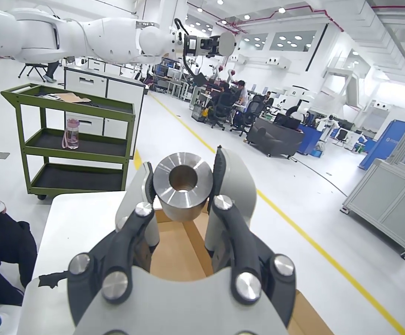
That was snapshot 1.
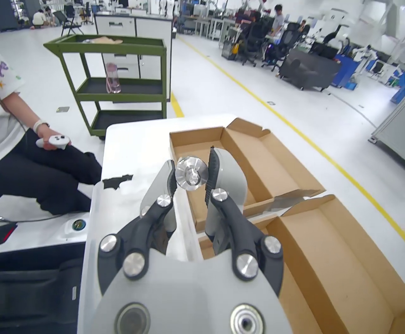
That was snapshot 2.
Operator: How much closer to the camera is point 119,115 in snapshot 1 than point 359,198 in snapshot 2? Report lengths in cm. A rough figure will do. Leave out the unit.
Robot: 19
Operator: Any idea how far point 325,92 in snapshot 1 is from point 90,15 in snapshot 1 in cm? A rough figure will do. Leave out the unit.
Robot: 768
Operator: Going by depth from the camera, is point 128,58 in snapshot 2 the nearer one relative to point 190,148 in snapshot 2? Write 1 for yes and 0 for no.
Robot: 0
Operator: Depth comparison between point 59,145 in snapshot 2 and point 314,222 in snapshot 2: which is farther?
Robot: point 59,145 in snapshot 2
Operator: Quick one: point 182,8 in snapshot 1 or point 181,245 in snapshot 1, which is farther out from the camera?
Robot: point 182,8 in snapshot 1
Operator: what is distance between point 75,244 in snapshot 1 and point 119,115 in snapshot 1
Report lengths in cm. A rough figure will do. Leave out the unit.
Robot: 79
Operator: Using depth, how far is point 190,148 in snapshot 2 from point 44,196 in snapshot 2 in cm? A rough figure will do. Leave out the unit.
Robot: 56
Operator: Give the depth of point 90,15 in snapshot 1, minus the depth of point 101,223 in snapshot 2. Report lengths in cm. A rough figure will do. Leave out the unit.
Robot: 480
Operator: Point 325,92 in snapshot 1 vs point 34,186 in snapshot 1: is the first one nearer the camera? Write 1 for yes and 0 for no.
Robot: 0
